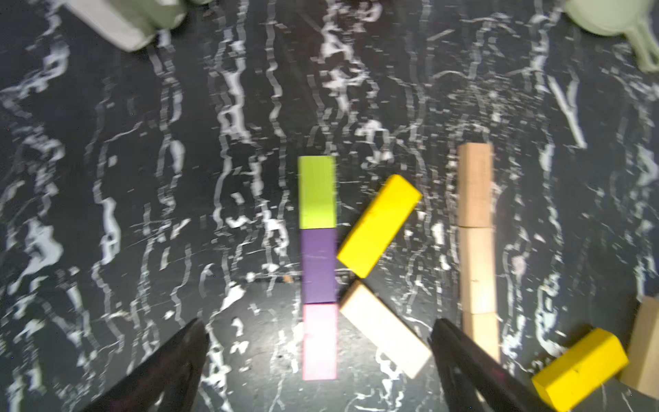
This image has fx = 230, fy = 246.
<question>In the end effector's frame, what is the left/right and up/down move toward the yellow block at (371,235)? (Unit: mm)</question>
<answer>right: 44 mm and down: 31 mm</answer>
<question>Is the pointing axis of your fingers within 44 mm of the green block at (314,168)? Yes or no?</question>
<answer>yes</answer>
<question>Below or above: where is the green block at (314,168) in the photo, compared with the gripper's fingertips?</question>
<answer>above</answer>
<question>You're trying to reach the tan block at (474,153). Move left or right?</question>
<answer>right</answer>
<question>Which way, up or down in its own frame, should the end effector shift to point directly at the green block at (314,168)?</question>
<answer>up</answer>
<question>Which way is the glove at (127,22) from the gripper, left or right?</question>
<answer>left</answer>
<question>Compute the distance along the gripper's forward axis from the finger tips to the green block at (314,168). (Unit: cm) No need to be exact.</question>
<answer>13 cm</answer>
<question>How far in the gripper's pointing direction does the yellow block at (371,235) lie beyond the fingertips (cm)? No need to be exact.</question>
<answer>11 cm</answer>
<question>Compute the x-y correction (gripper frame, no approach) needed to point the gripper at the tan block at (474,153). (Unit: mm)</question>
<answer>right: 145 mm and up: 27 mm</answer>
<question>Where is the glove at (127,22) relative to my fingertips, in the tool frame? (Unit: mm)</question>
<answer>left: 169 mm, up: 128 mm and forward: 180 mm</answer>
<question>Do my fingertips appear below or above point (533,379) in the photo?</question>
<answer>above</answer>
